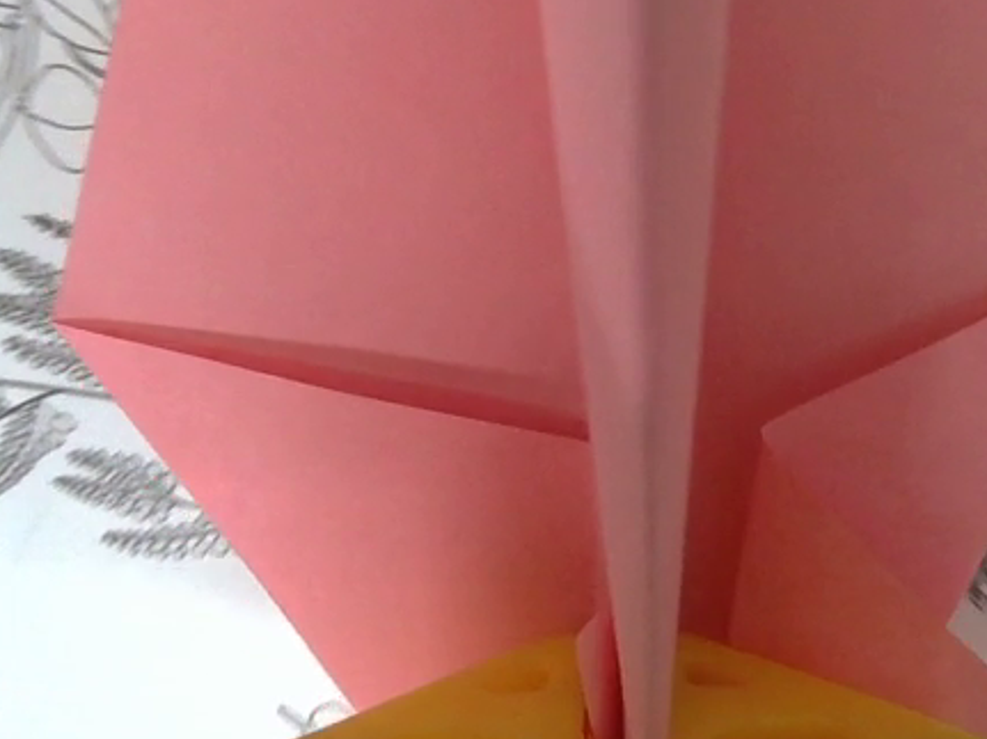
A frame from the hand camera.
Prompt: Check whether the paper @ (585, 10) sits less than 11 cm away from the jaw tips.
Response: Yep.

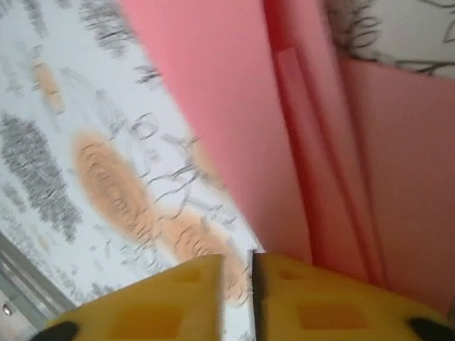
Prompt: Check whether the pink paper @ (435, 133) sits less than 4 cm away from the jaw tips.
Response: Nope.

